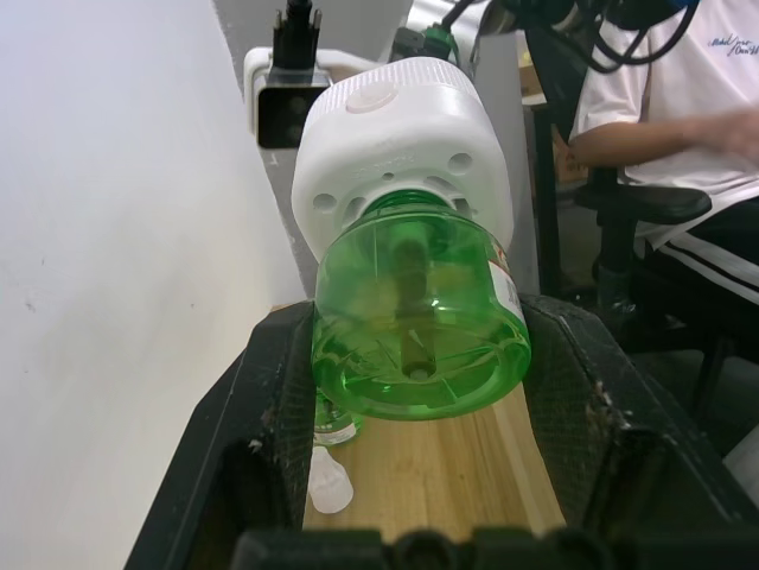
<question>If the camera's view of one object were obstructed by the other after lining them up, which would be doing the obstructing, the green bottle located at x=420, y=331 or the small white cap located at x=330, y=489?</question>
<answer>the green bottle</answer>
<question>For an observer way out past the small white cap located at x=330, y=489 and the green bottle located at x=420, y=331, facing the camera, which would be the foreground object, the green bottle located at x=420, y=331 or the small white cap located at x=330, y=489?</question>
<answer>the small white cap</answer>
